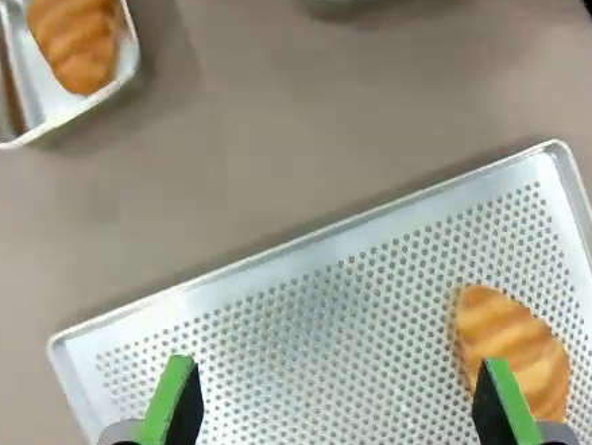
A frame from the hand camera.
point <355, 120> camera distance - 33.0 cm
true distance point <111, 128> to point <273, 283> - 16.2 cm
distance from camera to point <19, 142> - 27.6 cm
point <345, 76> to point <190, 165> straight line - 12.4 cm
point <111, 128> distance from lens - 33.4 cm
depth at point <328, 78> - 33.1 cm
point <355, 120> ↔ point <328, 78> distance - 3.6 cm
